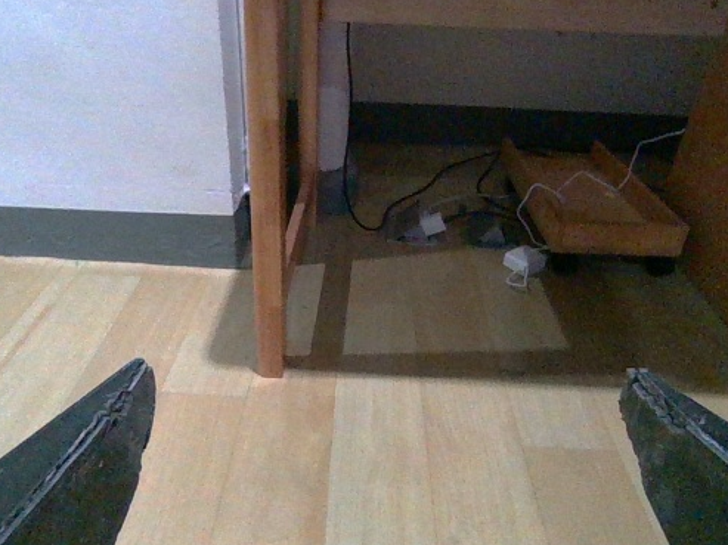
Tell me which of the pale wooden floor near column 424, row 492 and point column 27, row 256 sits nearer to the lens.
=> pale wooden floor near column 424, row 492
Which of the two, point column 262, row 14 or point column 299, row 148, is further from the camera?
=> point column 299, row 148
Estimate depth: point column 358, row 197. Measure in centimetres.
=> 131.8
